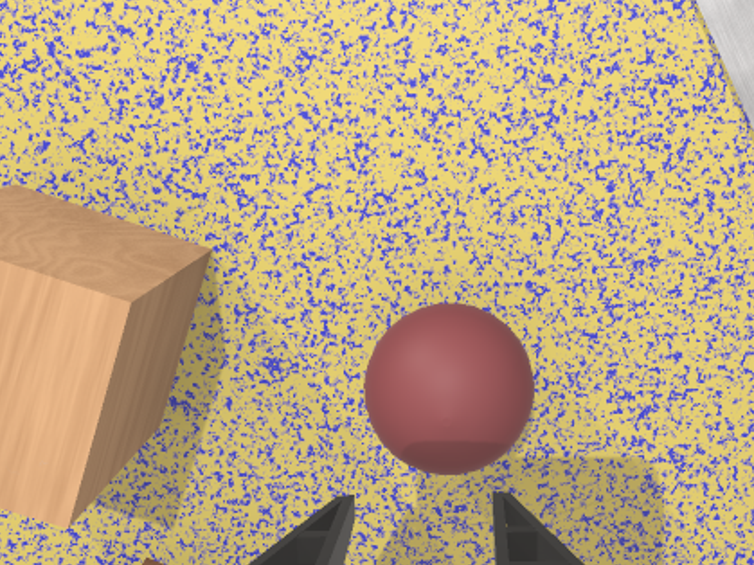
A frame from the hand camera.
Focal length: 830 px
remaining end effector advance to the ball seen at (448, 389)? About 4.3 cm
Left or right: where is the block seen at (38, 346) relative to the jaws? Left
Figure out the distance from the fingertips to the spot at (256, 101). About 11.9 cm
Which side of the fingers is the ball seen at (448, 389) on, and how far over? Right: 0.3 cm
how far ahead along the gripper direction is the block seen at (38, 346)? About 3.0 cm
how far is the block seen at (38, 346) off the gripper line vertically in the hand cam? Up: 2.0 cm
